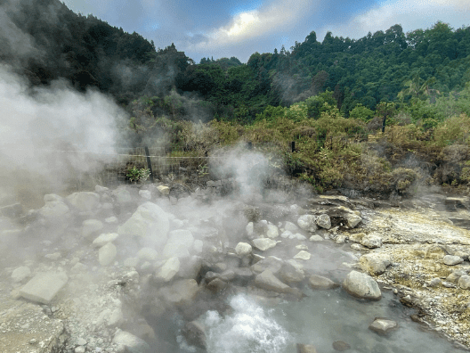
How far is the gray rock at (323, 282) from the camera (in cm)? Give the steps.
Edges: (308, 278), (338, 286)
Real size ≈ 40.9 cm
Apparent size = √((338 - 308)² + (286 - 278)²) = 31 px
Focal length ≈ 270 px
Distance = focal length · real size / apparent size = 270 · 40.9 / 31 = 356.2 cm
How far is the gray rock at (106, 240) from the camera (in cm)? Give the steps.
Edges: (92, 244), (117, 233)
Real size ≈ 39.0 cm
Apparent size = √((117 - 92)² + (244 - 233)²) = 27 px
Distance = focal length · real size / apparent size = 270 · 39.0 / 27 = 390.0 cm
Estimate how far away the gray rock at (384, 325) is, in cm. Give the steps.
Edges: (371, 322), (396, 327)
Real size ≈ 26.6 cm
Apparent size = √((396 - 371)² + (327 - 322)²) = 25 px
Distance = focal length · real size / apparent size = 270 · 26.6 / 25 = 287.3 cm
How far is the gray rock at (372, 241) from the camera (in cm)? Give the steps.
Edges: (360, 241), (381, 241)
Real size ≈ 35.1 cm
Apparent size = 381 - 360 = 21 px
Distance = focal length · real size / apparent size = 270 · 35.1 / 21 = 451.3 cm
